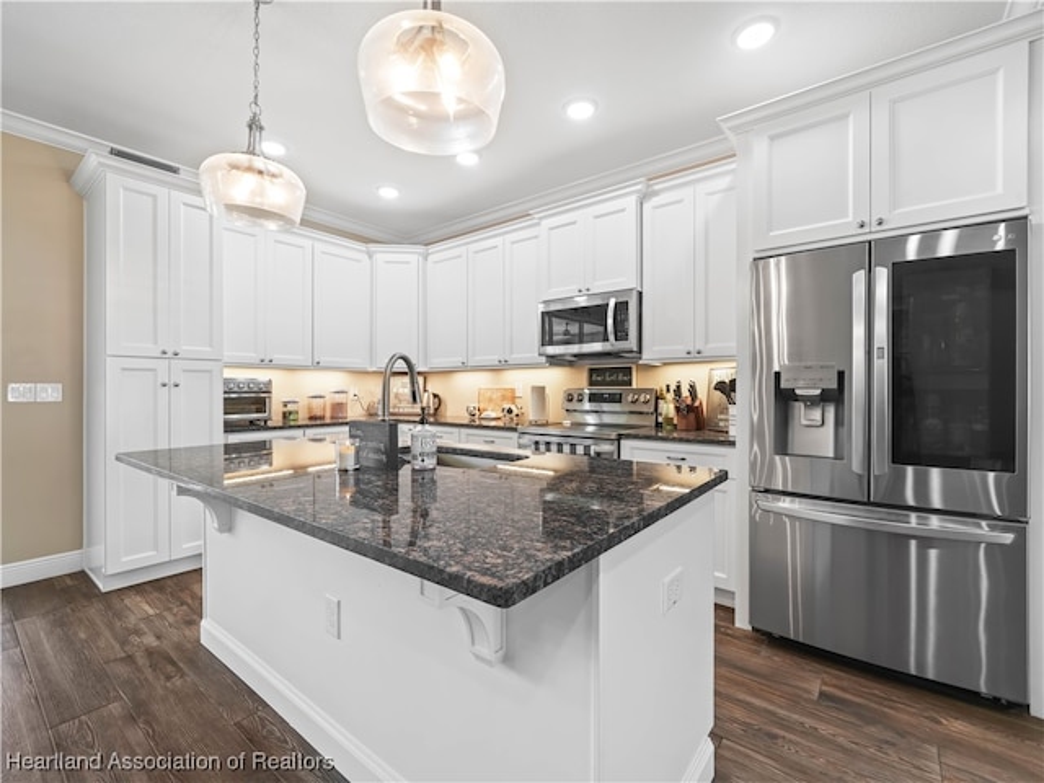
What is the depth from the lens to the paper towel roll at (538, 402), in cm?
430.1
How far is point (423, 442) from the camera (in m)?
1.659
